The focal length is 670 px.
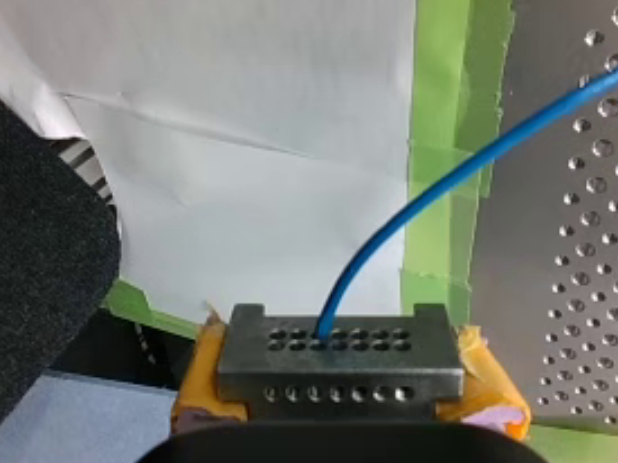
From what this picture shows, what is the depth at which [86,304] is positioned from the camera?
51.8cm

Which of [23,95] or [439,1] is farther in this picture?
[23,95]

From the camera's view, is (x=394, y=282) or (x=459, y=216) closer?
(x=459, y=216)

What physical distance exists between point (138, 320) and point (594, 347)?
0.39 metres

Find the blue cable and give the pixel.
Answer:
(477, 160)

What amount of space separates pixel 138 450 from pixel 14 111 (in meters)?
0.29

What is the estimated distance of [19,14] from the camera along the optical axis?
45.2 centimetres

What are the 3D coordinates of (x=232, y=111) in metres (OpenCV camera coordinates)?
(-0.045, -0.071, 0.407)

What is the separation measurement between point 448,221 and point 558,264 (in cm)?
6.1

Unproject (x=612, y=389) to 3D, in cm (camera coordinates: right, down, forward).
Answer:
(17.7, 9.3, 39.0)

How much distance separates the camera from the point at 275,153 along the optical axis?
40.7cm

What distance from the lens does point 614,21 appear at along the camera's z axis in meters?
0.26

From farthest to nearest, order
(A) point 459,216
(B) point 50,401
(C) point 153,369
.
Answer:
1. (C) point 153,369
2. (B) point 50,401
3. (A) point 459,216

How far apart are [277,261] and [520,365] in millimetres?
172

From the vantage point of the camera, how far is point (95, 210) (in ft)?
1.75

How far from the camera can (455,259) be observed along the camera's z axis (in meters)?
0.38

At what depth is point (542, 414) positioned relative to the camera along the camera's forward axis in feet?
1.42

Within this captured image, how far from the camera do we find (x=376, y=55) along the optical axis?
0.33m
